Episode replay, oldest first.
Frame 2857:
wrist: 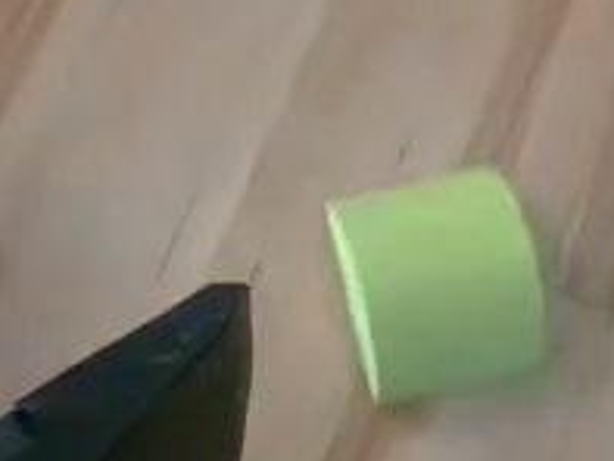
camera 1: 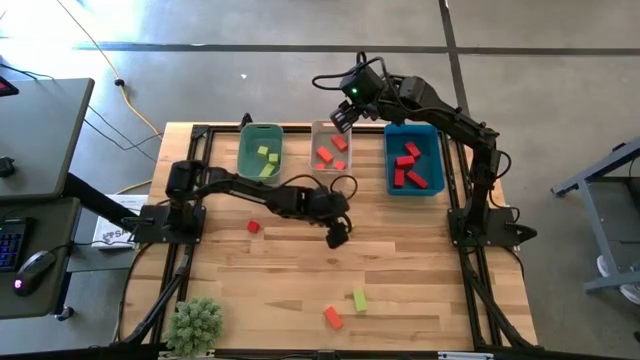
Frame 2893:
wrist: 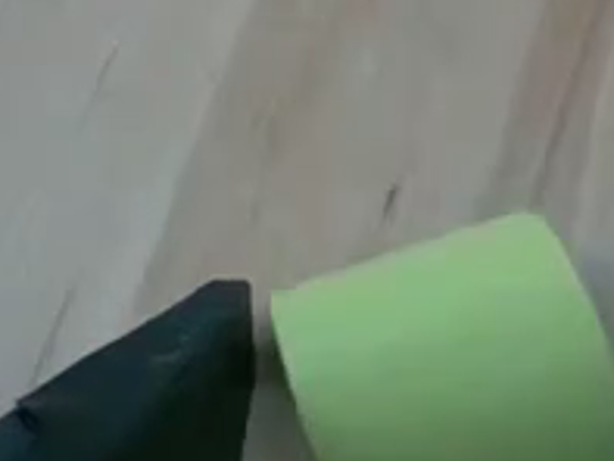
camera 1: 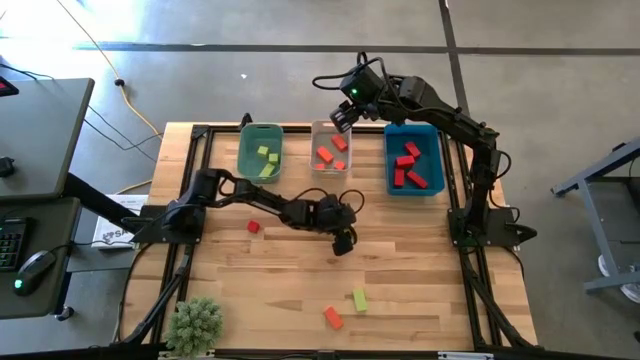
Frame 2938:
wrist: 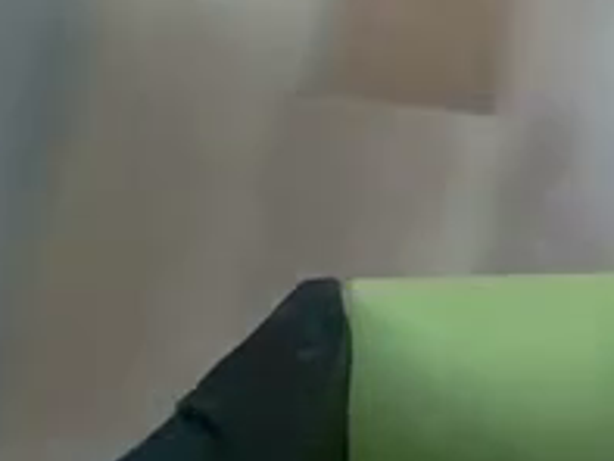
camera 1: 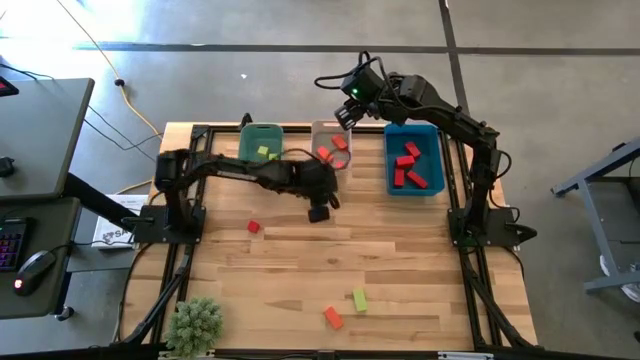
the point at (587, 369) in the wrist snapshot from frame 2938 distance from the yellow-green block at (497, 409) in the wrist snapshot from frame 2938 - 0.9 centimetres
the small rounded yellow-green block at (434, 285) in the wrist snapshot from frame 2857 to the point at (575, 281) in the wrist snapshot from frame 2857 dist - 3.1 centimetres
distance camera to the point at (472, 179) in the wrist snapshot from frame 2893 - 11.1 centimetres
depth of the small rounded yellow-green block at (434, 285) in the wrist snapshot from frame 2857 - 15.9 centimetres
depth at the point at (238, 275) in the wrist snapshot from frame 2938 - 19.4 centimetres
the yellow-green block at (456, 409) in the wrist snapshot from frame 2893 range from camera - 8.9 centimetres
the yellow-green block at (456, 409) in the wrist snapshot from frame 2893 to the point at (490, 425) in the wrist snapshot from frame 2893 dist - 0.3 centimetres
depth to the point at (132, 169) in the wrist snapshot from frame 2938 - 20.1 centimetres
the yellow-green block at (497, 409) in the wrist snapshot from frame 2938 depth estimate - 8.6 centimetres
